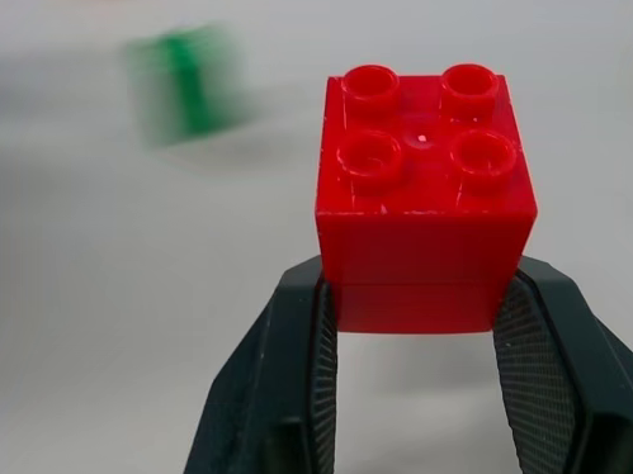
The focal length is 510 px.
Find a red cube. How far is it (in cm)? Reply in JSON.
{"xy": [425, 211], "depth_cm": 7.2}
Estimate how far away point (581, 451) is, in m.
0.061
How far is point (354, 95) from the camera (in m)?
0.080
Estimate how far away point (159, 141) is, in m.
0.230
